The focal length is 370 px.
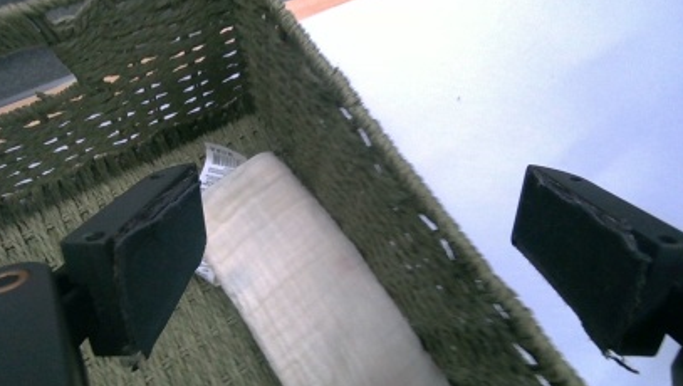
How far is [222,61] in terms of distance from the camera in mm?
225

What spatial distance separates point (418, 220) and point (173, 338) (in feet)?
0.516

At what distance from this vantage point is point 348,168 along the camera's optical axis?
16.7cm

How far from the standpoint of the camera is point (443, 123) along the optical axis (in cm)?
28.1

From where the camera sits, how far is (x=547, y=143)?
28.5 cm

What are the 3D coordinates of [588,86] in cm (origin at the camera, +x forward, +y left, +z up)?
(31.3, -21.1, 9.1)

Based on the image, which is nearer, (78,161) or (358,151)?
(358,151)

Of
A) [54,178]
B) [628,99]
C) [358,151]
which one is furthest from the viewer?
[628,99]

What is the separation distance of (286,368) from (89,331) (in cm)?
13.4

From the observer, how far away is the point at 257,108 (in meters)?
0.254

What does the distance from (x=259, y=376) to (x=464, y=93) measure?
0.823 ft

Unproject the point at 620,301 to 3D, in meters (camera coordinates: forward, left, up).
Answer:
(0.069, -0.052, -0.020)

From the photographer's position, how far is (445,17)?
0.324 meters

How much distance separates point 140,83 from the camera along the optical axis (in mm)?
202

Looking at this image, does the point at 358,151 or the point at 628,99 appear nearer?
the point at 358,151

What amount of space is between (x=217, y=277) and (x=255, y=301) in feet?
0.087

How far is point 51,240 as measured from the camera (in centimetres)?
21.3

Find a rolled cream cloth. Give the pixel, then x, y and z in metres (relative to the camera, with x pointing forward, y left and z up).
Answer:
(316, 311), at (0.192, 0.013, -0.062)
